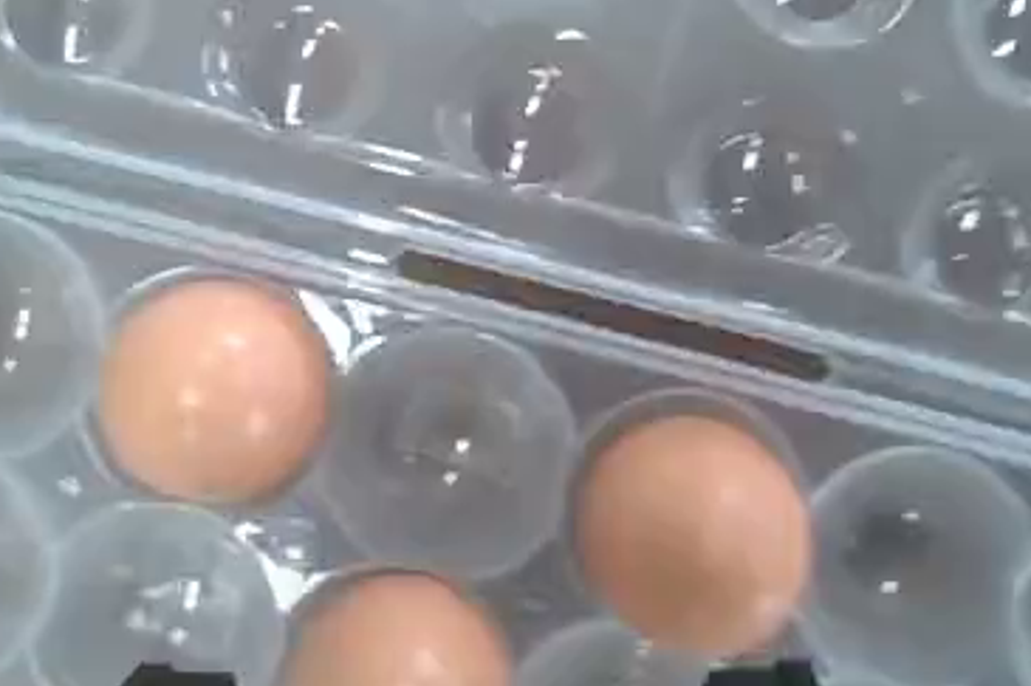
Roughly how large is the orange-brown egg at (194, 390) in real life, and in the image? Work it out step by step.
True size ~ 4.0 cm
Opposite edges: (100, 390), (329, 390)
Size in the image = 329 - 100 = 229 px
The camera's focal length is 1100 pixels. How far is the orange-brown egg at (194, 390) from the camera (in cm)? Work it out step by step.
Depth = focal length * true size / size in the image = 1100 * 4.0 / 229 = 19.2 cm
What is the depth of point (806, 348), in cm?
20.1
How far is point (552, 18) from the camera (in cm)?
21.7
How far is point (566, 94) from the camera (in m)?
0.217
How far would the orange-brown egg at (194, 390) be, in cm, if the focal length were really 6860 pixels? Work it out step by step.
Depth = focal length * true size / size in the image = 6860 * 4.0 / 229 = 119.8 cm
